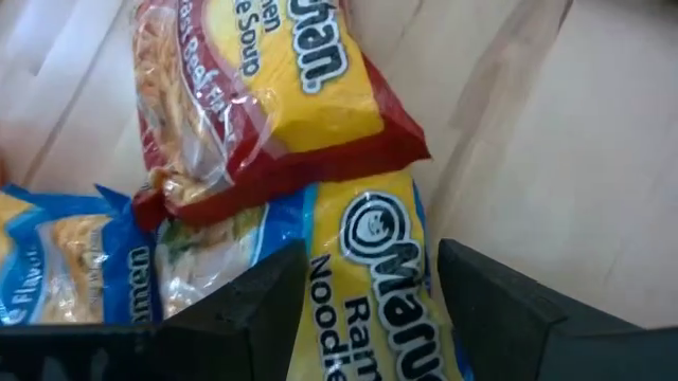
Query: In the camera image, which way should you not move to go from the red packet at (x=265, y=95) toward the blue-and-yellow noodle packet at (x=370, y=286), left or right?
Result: left
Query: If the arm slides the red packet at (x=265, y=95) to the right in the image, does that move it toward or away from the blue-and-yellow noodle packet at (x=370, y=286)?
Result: toward
